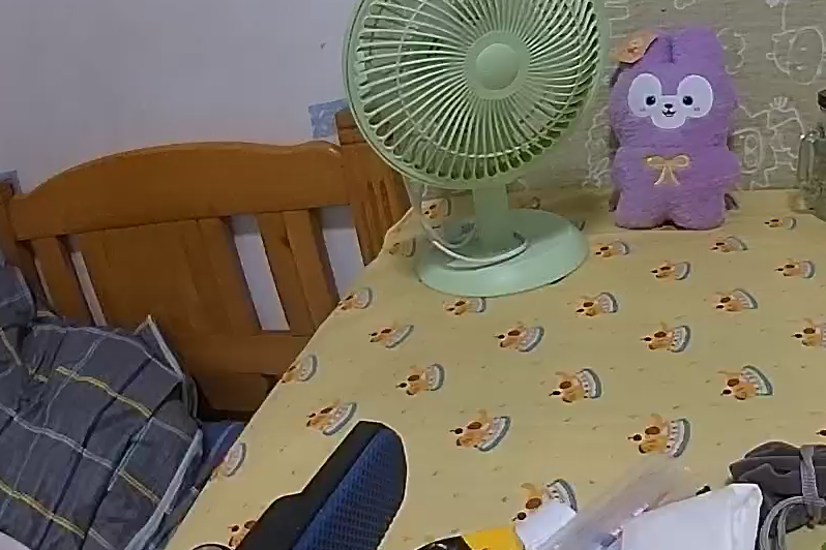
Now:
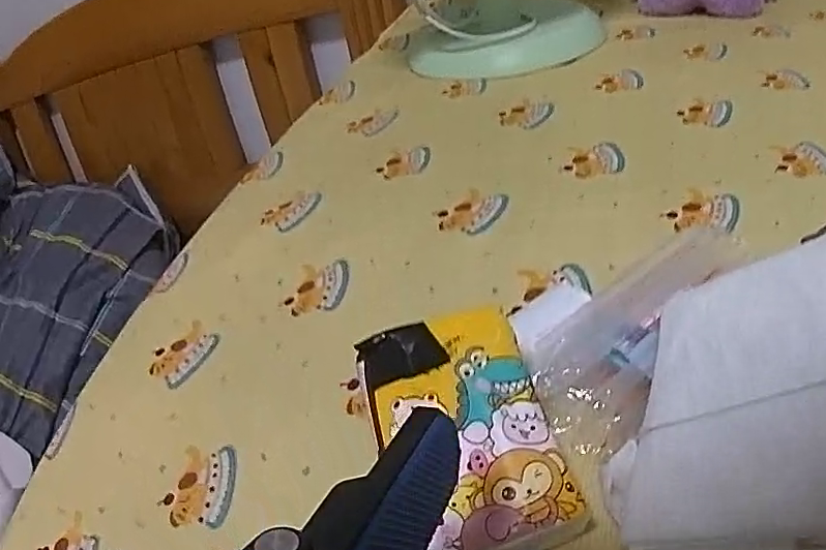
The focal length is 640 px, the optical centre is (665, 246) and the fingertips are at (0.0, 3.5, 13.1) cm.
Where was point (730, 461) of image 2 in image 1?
out of view
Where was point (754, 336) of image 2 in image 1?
out of view
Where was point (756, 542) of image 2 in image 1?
out of view
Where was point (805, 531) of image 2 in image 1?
out of view
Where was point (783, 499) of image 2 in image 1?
out of view
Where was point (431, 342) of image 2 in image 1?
out of view
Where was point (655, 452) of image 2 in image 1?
out of view
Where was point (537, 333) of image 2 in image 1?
[538, 540]
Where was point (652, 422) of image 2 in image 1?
out of view
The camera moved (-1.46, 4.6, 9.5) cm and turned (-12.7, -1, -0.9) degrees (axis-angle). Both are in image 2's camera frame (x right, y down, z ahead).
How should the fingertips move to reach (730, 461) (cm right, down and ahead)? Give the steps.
In image 1: out of view, so can't triangulate
Depth ≈ 15.1 cm
Right of the camera ≈ 1.6 cm
Down from the camera ≈ 5.3 cm
Offset = (right, down, depth) - fingertips = (1.6, 5.3, 15.1) - (0.0, 3.5, 13.1) = (1.6, 1.8, 2.0) cm
Between the fingers? no
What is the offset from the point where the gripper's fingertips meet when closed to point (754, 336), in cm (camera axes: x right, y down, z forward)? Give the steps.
In image 1: out of view, so can't triangulate
Depth ≈ 16.9 cm
Right of the camera = (x - centre x) · depth / focal length = (754 - 665) · 16.9 / 640 = 2.4 cm
Down from the camera = (y - centre y) · depth / focal length = (336 - 246) · 16.9 / 640 = 2.4 cm
Offset = (right, down, depth) - fingertips = (2.4, 2.4, 16.9) - (0.0, 3.5, 13.1) = (2.4, -1.1, 3.8) cm
Between the fingers? no
